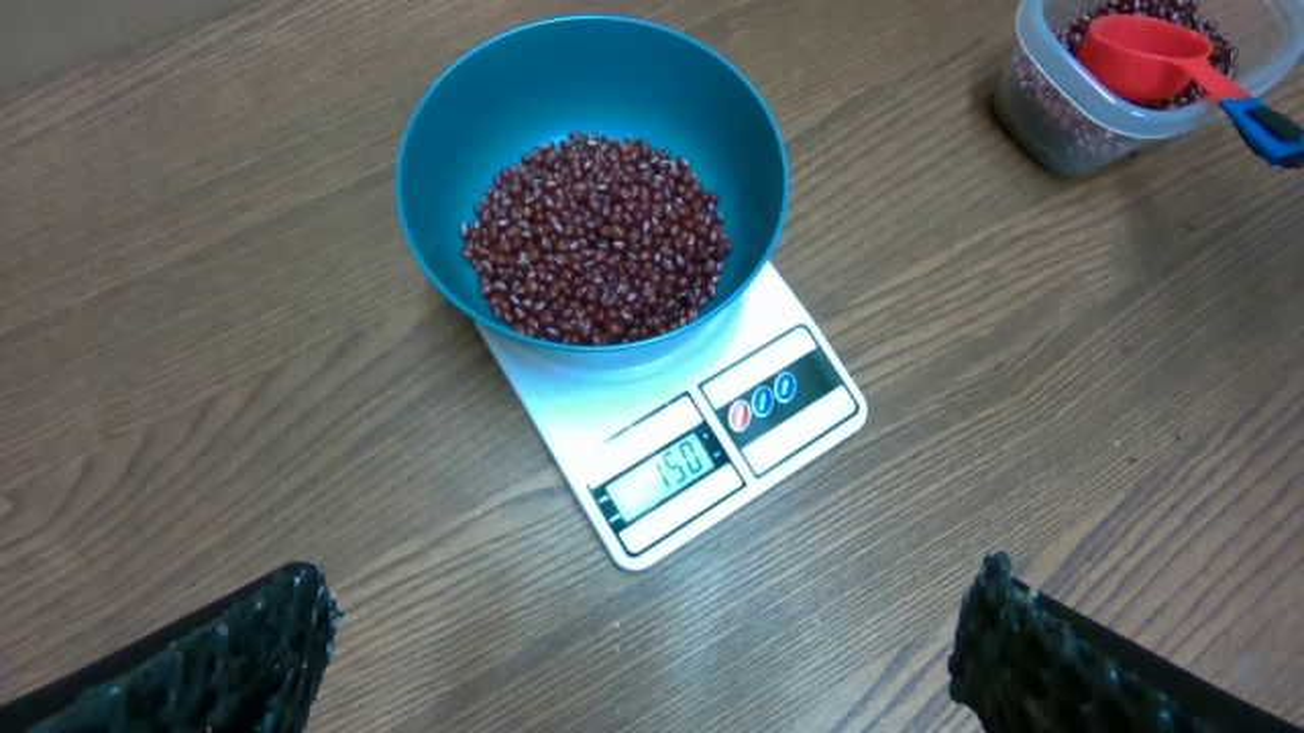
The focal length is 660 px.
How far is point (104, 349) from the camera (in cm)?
35.4
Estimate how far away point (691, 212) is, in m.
0.334
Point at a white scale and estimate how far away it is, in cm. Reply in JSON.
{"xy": [681, 430], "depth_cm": 33.2}
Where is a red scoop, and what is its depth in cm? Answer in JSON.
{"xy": [1144, 53], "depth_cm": 36.3}
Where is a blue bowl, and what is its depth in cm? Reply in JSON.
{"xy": [608, 74], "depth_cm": 33.2}
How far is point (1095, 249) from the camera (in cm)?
40.0
